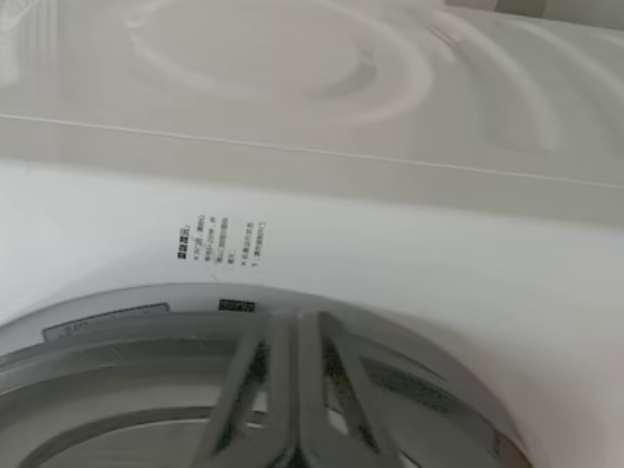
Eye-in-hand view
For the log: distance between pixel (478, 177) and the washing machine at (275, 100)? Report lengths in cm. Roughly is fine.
~14 cm
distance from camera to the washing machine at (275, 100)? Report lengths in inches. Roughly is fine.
~19 in
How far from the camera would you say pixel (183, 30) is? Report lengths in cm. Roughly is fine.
~57 cm
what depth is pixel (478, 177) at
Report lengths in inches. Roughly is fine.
~18 in
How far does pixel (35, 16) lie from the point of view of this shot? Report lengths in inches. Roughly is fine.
~22 in
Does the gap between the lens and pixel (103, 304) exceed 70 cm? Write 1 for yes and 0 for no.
0
